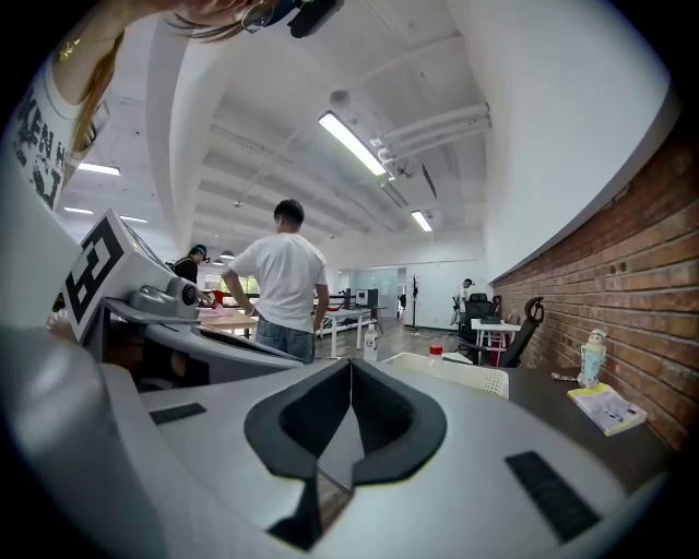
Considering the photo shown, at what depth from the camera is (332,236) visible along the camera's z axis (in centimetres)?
675.2

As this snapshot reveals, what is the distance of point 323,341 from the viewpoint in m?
3.618

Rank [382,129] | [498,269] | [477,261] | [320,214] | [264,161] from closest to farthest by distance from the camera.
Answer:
[382,129] < [498,269] < [264,161] < [477,261] < [320,214]

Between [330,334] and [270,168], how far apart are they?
13.630 ft

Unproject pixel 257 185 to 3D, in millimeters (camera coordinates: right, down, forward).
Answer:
(-2232, -2183, 3243)

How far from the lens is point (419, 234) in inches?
203.57

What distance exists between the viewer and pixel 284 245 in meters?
0.833

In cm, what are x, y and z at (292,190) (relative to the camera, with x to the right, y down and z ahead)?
(-149.8, -217.6, 367.3)

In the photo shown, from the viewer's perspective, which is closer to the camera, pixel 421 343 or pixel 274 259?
pixel 274 259

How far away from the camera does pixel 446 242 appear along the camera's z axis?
181.89 inches

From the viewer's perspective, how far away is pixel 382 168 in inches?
81.68

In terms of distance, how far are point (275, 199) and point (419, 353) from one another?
5.001 metres

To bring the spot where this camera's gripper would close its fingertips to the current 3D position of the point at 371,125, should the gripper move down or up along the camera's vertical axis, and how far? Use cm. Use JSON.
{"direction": "up", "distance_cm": 204.7}

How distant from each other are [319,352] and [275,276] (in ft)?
8.364

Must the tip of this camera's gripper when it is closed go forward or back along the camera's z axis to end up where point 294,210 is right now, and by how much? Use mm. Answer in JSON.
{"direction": "forward", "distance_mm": 842}

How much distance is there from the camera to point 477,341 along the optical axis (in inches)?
80.30

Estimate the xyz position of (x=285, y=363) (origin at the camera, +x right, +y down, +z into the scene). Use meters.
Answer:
(-0.039, 0.049, 0.085)

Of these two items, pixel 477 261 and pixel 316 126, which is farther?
pixel 477 261

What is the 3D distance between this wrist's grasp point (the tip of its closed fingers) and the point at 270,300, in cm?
84.5

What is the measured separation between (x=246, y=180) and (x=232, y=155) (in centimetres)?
71.2

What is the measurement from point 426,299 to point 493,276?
88.36 inches

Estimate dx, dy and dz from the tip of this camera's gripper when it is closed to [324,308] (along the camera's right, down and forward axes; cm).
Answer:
(-16.1, 13.1, 87.4)

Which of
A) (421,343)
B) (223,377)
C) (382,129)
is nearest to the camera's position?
(223,377)

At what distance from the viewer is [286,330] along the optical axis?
2.744 feet

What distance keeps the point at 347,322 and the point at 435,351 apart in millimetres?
5169

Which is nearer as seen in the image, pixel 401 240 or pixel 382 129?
pixel 382 129

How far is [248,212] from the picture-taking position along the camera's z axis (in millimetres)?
4298
